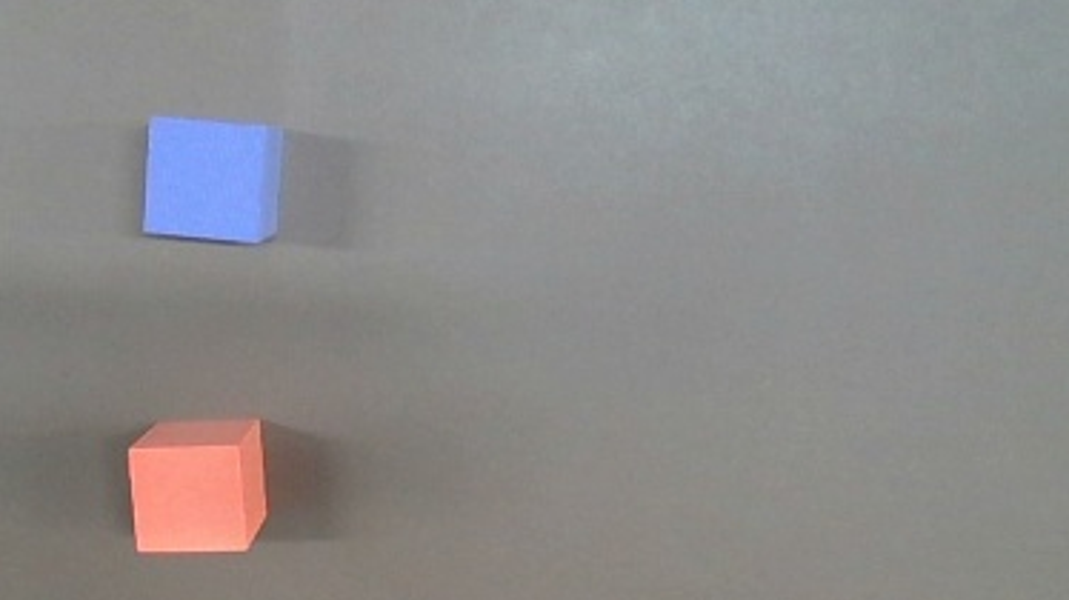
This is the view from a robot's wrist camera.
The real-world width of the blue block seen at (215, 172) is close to seven centimetres.
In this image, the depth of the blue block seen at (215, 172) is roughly fifty-seven centimetres.
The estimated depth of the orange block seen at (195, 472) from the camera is sixty-one centimetres.
